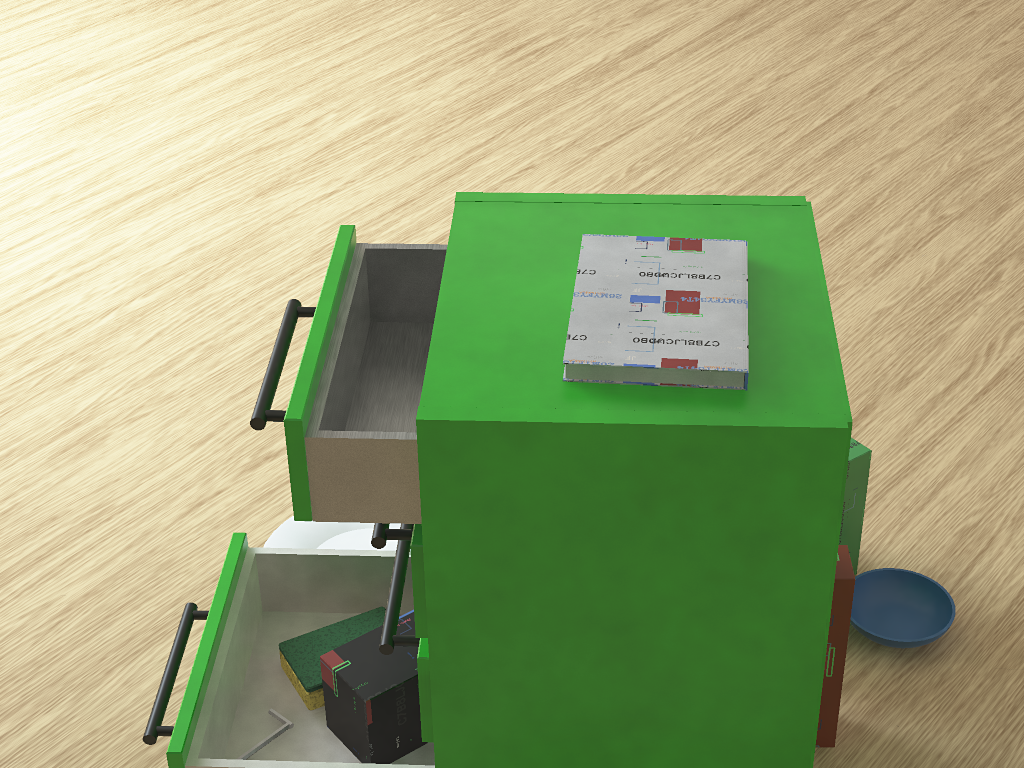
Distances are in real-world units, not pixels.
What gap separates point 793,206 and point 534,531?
0.354 meters

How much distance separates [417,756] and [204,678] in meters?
0.182

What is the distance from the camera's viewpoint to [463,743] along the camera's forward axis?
4.032 ft

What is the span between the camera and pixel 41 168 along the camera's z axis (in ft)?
8.344

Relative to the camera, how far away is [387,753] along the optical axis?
1371 millimetres

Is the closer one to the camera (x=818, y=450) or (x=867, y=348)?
(x=818, y=450)

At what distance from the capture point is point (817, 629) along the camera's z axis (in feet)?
3.780

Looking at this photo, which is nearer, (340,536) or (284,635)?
(284,635)

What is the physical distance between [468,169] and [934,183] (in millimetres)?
667

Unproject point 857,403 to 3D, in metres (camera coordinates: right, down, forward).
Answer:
(0.400, 0.023, 2.004)

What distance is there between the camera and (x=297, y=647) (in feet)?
4.776

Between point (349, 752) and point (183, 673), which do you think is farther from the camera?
point (183, 673)

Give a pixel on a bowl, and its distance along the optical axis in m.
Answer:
(900, 608), 1.699 m

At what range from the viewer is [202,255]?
2319 mm

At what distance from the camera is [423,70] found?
2.821 m

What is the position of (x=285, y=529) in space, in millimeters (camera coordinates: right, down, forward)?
(-236, 151, 1802)

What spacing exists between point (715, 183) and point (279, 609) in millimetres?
1167

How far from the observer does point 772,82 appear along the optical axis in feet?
9.060
